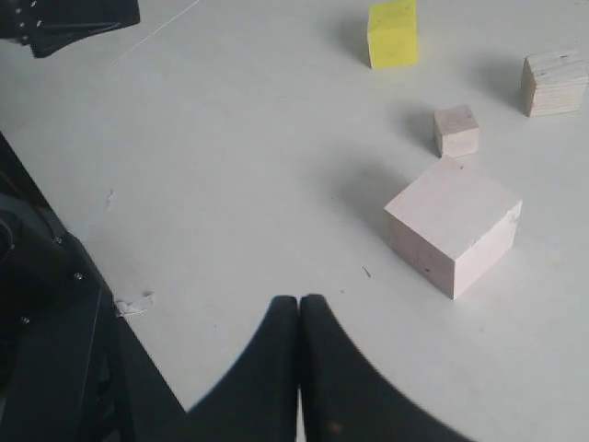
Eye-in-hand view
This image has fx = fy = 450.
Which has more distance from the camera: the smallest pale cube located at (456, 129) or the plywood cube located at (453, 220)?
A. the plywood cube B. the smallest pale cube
B
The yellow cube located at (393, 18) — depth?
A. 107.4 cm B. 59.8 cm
B
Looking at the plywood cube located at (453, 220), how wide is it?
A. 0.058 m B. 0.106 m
B
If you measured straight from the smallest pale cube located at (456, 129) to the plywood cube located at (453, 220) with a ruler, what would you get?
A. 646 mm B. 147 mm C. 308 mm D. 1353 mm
B
